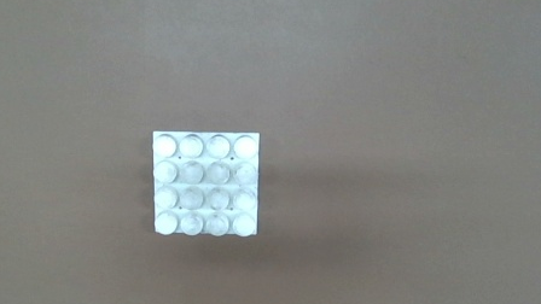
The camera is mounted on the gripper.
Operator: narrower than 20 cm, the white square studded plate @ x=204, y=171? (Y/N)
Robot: Y
